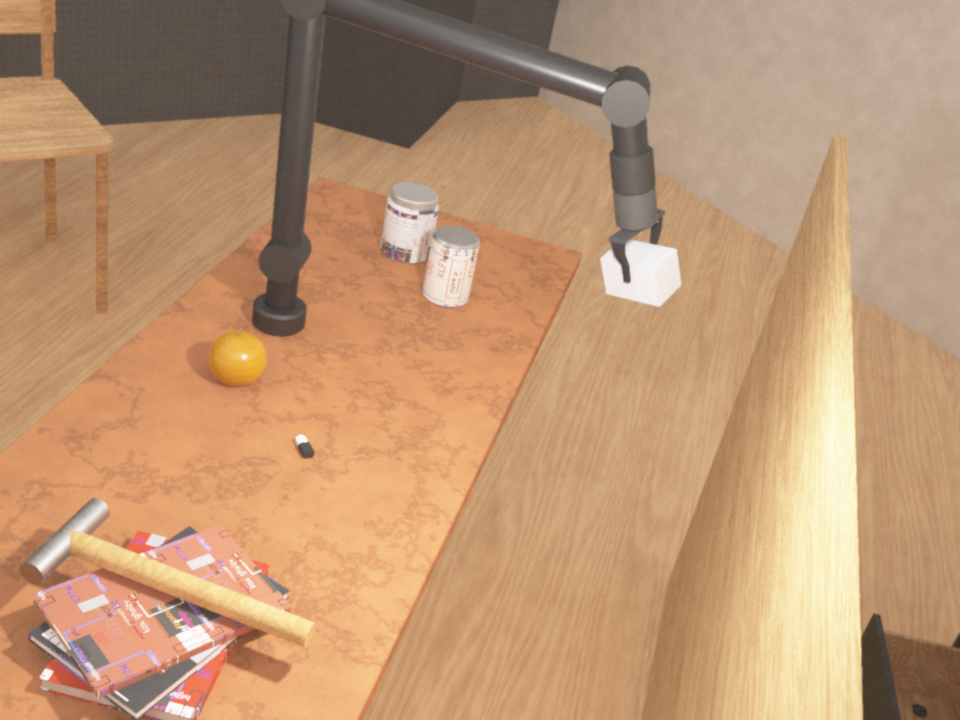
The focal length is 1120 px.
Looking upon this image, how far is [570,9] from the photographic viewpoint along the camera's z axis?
454.3cm

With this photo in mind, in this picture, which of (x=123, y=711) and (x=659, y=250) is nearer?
(x=123, y=711)

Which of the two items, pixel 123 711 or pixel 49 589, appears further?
pixel 49 589

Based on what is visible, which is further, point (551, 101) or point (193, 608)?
point (551, 101)

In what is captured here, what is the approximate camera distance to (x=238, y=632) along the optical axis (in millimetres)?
1088

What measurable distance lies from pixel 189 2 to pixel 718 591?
9.613ft

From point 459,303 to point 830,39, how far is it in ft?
7.776

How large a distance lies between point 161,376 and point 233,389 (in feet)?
0.312

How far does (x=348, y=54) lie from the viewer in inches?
154.91

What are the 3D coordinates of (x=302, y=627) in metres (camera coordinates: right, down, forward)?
(-0.169, 0.255, 1.070)

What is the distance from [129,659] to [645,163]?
82.8cm

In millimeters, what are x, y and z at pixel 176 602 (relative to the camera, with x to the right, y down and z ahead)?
(-298, 238, 1100)

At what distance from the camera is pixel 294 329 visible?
5.253 ft

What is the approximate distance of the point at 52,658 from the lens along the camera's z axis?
3.418 ft

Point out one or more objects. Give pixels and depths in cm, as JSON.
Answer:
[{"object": "can", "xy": [450, 266], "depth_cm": 171.5}, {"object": "plug", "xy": [304, 447], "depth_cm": 137.9}]

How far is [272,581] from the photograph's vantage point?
1.161m

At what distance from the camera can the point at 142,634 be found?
1059 millimetres

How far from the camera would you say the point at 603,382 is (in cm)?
295.1
